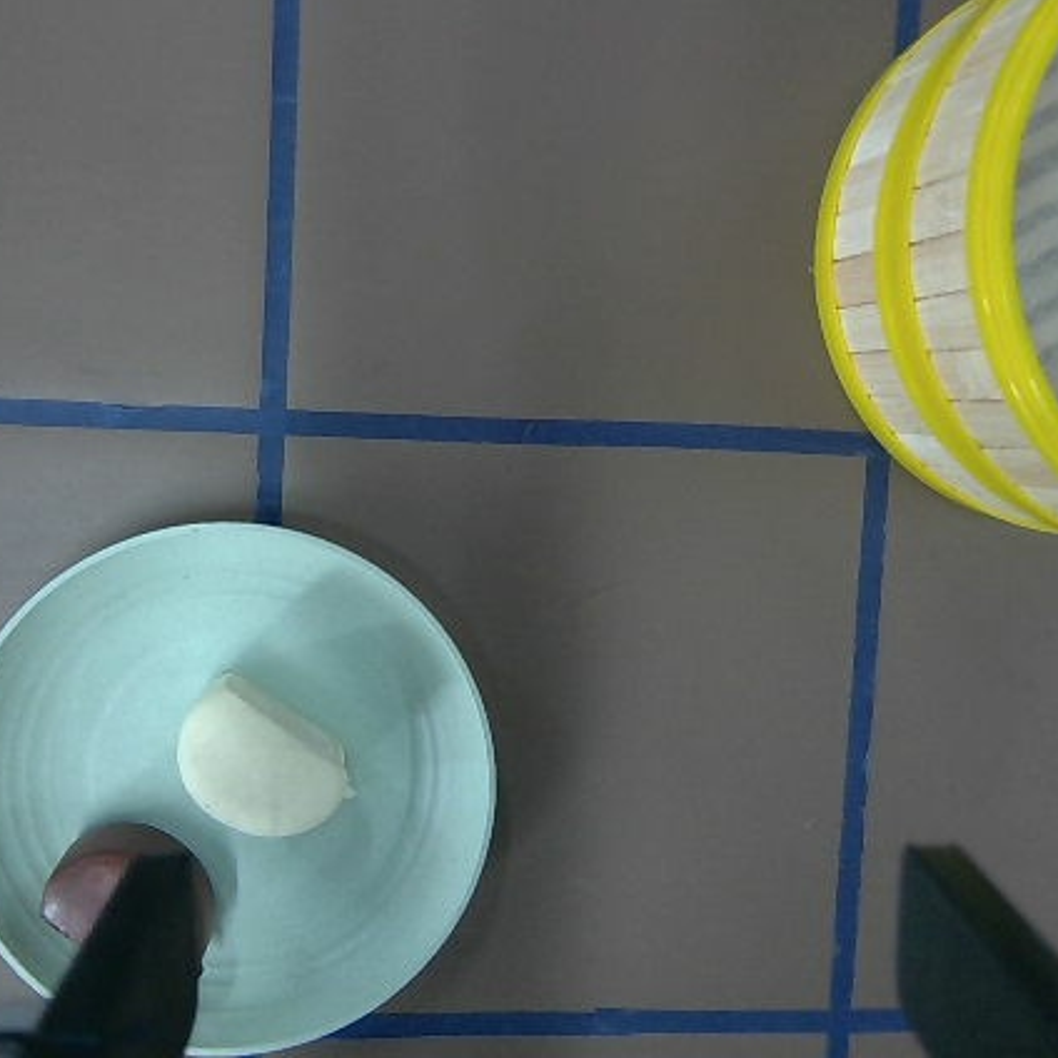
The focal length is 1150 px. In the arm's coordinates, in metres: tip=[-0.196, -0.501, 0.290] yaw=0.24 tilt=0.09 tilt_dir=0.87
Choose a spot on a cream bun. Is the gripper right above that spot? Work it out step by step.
Cream bun: pixel (263, 762)
Spot straight below the gripper: (423, 571)
Gap right in the picture ≈ -0.060 m
Gap up in the picture ≈ -0.061 m
Picture right, in the arm's axes = (cos(yaw), sin(yaw)) = (cos(0.24), sin(0.24)) = (0.971, 0.238)
Picture up, in the arm's axes = (-sin(yaw), cos(yaw)) = (-0.238, 0.971)
Move = gap right * picture right + gap up * picture up = -0.060 * (0.971, 0.238) + (-0.061) * (-0.238, 0.971) = (-0.044, -0.074) m
New position = tip + move = (-0.196, -0.501) + (-0.044, -0.074) = (-0.240, -0.575) m
Distance to move = sqrt((-0.044)^2 + (-0.074)^2) = 0.086 m
Lined up (within 0.02 m)? 0.086 >= 0.02, so no
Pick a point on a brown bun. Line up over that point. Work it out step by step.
Brown bun: pixel (88, 874)
Spot straight below the gripper: (423, 571)
Gap right in the picture ≈ -0.123 m
Gap up in the picture ≈ -0.100 m
Picture right, in the arm's axes = (cos(yaw), sin(yaw)) = (cos(0.24), sin(0.24)) = (0.971, 0.238)
Picture up, in the arm's axes = (-sin(yaw), cos(yaw)) = (-0.238, 0.971)
Move = gap right * picture right + gap up * picture up = -0.123 * (0.971, 0.238) + (-0.100) * (-0.238, 0.971) = (-0.096, -0.126) m
New position = tip + move = (-0.196, -0.501) + (-0.096, -0.126) = (-0.292, -0.627) m
Distance to move = sqrt((-0.096)^2 + (-0.126)^2) = 0.158 m
Lined up before the move (within 0.02 m)? 0.158 >= 0.02, so no
